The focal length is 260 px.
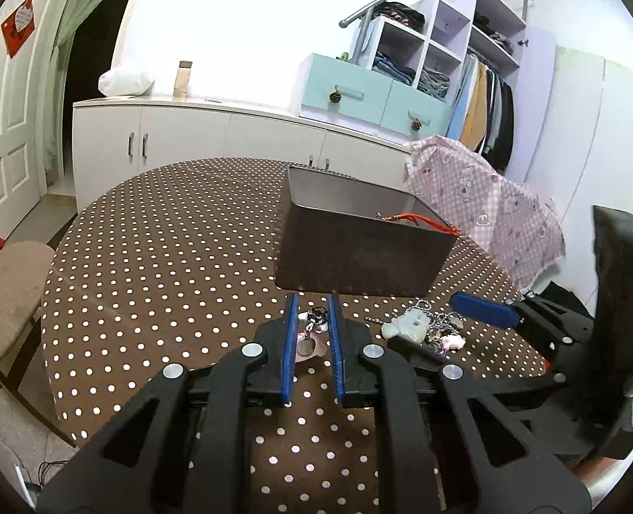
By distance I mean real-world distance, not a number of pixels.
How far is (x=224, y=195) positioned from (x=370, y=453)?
11.69 inches

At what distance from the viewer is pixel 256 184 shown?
1.162 ft

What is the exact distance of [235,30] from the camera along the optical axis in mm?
919

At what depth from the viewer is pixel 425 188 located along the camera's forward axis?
1051 mm

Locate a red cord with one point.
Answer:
(412, 216)

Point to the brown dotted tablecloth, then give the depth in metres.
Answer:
(164,263), 0.173 metres

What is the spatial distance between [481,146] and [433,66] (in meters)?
0.526

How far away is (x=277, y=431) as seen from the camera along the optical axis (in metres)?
0.103

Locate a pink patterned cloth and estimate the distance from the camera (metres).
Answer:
(499, 204), 0.713 metres

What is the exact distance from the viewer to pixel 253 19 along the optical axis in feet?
2.958

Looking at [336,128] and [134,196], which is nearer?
[134,196]

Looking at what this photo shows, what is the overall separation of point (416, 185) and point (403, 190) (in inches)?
2.62

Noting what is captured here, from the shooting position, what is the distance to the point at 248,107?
0.895 metres

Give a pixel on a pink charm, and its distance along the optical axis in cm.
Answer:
(311, 338), 11.5 cm

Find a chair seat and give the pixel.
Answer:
(5, 296)

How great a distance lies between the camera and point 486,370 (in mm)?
162

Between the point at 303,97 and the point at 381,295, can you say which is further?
the point at 303,97

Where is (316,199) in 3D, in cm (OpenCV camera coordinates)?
(0.0, -5.6, 25.1)

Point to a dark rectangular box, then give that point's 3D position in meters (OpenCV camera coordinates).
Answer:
[353,254], at (0.026, -0.002, 0.183)

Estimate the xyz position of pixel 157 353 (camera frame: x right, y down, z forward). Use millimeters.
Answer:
(-86, 54, 115)

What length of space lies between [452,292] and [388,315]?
0.101 meters

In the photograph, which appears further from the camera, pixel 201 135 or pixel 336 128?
pixel 336 128

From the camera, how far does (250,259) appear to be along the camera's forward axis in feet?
0.687
